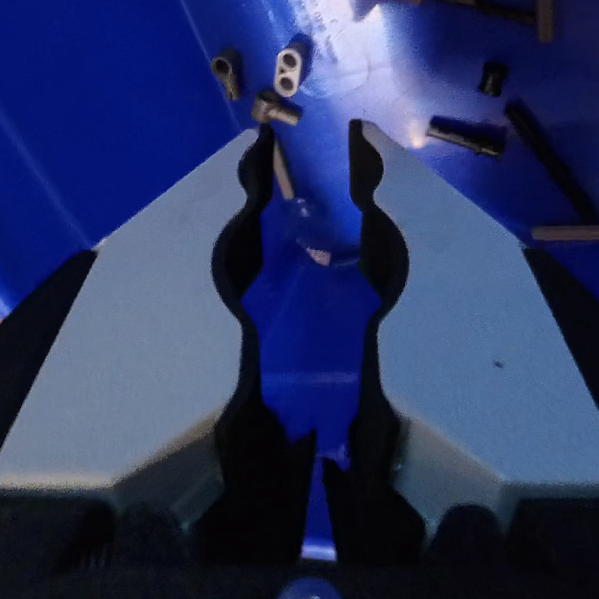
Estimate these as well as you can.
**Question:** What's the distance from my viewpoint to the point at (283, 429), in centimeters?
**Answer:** 19.1

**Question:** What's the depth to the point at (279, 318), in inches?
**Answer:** 8.9

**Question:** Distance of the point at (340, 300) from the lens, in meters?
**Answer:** 0.224

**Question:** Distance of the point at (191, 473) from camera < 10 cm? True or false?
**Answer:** True.

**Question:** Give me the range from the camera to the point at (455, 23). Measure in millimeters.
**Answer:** 159

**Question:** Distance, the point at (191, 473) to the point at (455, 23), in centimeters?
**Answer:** 14.1

